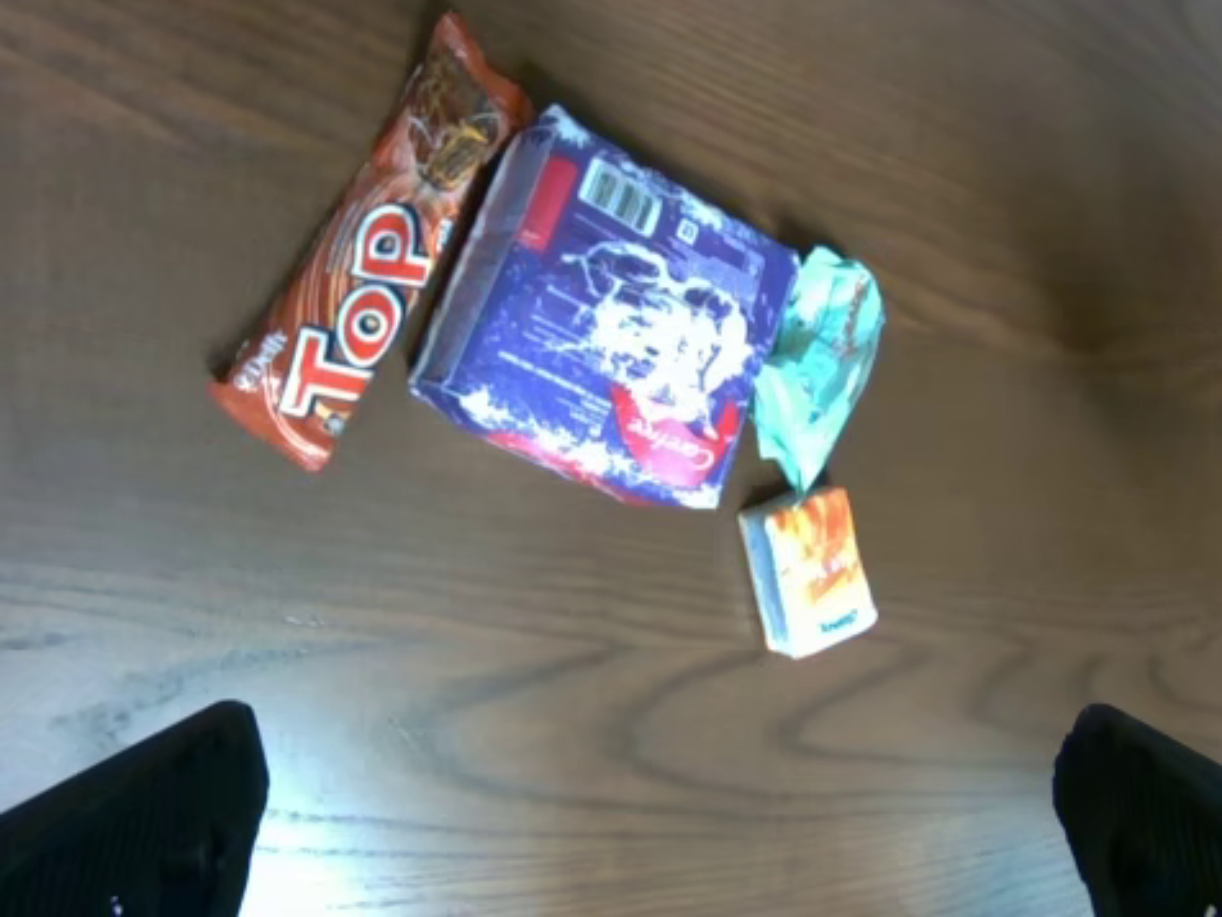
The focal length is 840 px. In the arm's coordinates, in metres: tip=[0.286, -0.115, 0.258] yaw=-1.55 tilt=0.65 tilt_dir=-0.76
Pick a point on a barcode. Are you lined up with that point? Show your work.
Barcode: at (640, 201)
Going straight down, the gripper lands at: (334, 529)
Error right in the image ~ 0.103 m
Error up in the image ~ 0.130 m
Image right, in the arm's axes = (cos(yaw), sin(yaw)) = (cos(-1.55), sin(-1.55)) = (0.021, -1.000)
Image up, in the arm's axes = (-sin(yaw), cos(yaw)) = (1.000, 0.021)
Move = error right * image right + error up * image up = 0.103 * (0.021, -1.000) + 0.130 * (1.000, 0.021) = (0.132, -0.100) m
Target = tip + move = (0.286, -0.115) + (0.132, -0.100) = (0.418, -0.215) m
Distance to move = sqrt(0.132**2 + (-0.100)**2) = 0.166 m
Lined up (within 0.02 m)? 0.166 >= 0.02, so no
